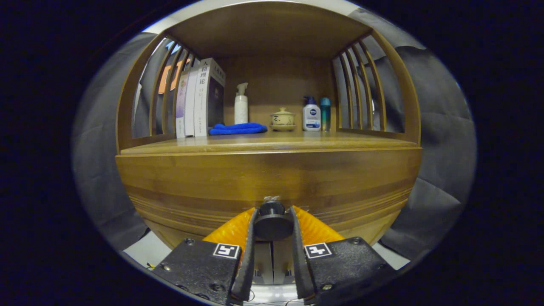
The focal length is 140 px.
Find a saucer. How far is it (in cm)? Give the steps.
Pixel: (283, 128)
Edges: (270, 128), (294, 128)
Size in pixels = 294 − 270 = 24 px
Physical size ≈ 7.1 cm
Depth = focal length × physical size / size in pixels = 140 × 7.1 / 24 = 41.4 cm
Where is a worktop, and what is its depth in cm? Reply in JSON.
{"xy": [339, 142], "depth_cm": 13.3}
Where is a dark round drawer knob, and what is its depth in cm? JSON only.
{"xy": [272, 222], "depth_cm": 9.8}
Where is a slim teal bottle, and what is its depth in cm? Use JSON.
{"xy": [325, 112], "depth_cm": 44.3}
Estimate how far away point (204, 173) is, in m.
0.123
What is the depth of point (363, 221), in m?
0.152
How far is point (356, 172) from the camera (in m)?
0.132
